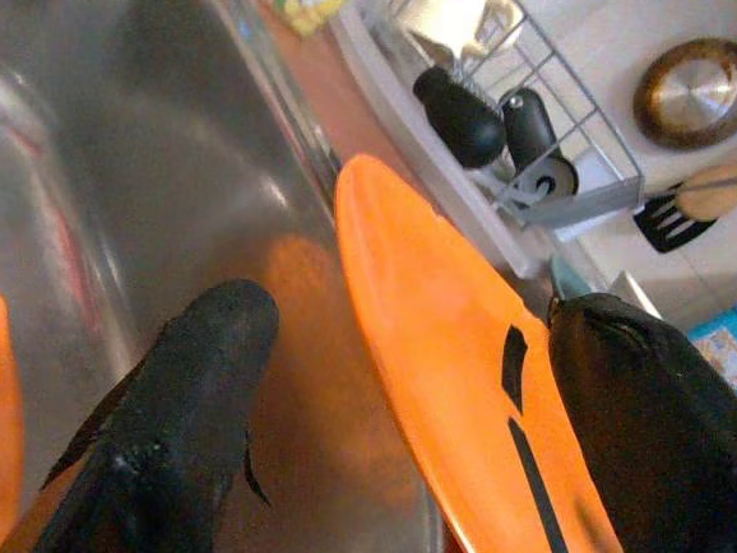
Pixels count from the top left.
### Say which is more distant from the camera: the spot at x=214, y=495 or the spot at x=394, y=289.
the spot at x=394, y=289

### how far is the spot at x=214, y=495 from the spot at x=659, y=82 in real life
807 mm

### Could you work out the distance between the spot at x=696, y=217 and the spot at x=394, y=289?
664 mm

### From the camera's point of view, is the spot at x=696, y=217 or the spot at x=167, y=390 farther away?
the spot at x=696, y=217

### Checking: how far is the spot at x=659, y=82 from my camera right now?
694 mm

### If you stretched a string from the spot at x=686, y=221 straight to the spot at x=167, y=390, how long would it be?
789 mm

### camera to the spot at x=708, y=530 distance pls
62 mm

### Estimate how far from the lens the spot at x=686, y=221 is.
701 mm

